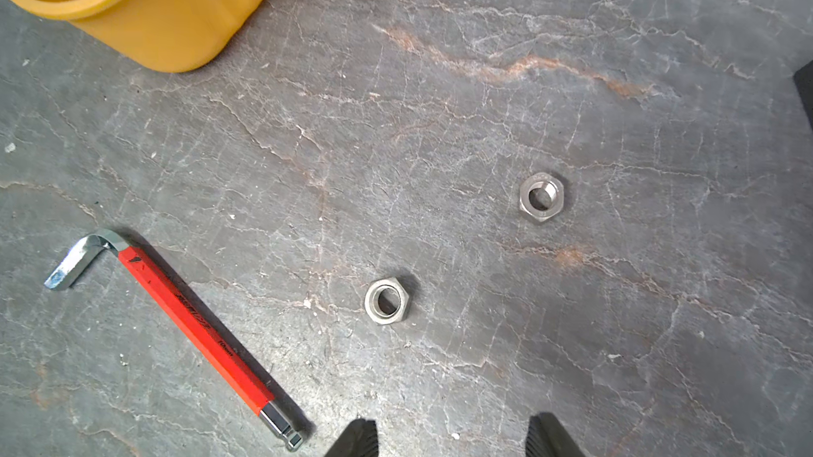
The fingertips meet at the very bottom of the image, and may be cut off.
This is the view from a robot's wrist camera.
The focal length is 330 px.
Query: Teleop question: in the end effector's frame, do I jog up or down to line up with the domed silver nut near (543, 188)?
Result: Move the gripper up.
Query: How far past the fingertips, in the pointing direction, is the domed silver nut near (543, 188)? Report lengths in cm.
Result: Estimated 12.3 cm.
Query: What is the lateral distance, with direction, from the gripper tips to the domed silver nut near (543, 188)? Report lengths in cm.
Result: Probably 5.0 cm to the right.
